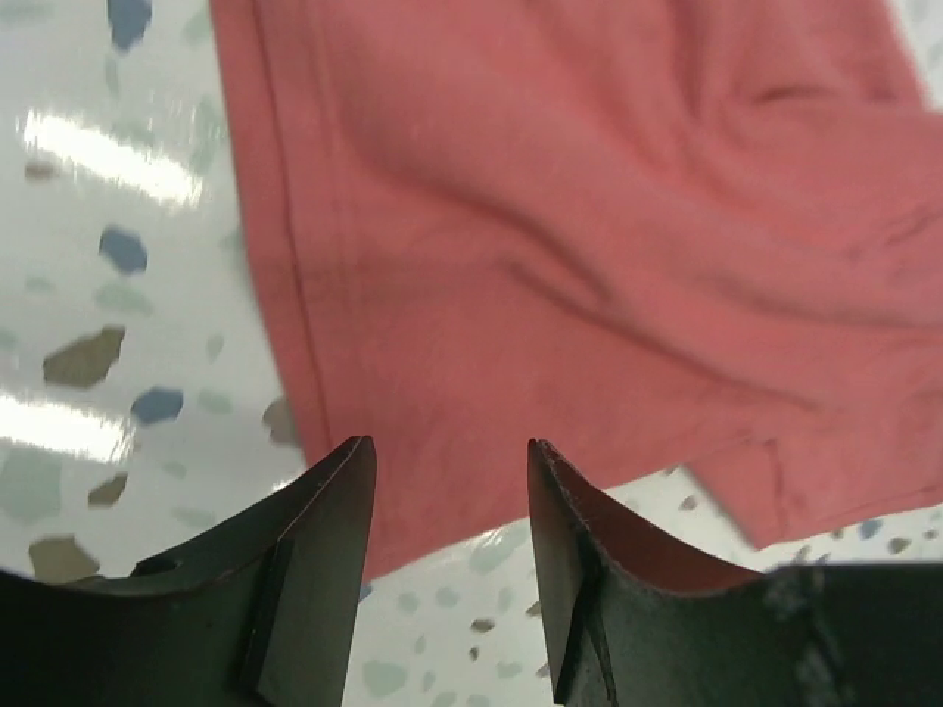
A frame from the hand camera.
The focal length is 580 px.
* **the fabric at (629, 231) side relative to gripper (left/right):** Right.
